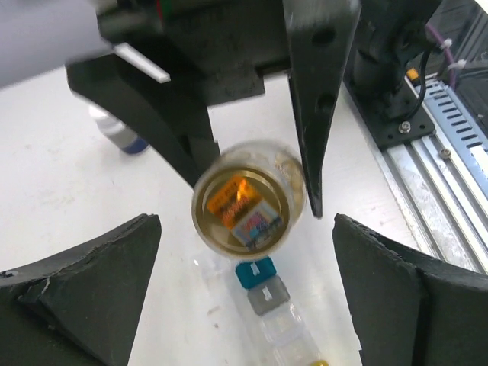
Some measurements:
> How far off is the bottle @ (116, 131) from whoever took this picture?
0.381 m
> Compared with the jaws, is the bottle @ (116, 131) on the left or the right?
left
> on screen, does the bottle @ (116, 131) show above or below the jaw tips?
above
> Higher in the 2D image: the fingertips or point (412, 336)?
the fingertips
